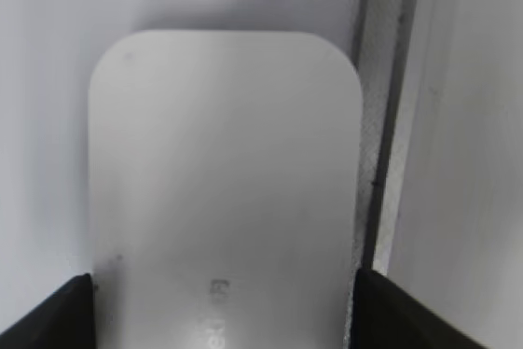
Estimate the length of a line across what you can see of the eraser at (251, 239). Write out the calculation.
Physical size ≈ 6.3 cm
Endpoints: (92, 239), (352, 239)
Size in the image = 352 − 92 = 260 px
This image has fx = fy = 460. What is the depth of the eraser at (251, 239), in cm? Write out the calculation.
Distance from the camera = focal length × physical size / size in the image = 460 × 6.3 / 260 = 11.1 cm
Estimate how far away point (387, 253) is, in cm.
14.7
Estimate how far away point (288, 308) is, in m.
0.114
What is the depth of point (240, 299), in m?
0.112
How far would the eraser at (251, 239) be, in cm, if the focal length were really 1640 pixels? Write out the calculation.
Distance from the camera = focal length × physical size / size in the image = 1640 × 6.3 / 260 = 39.7 cm
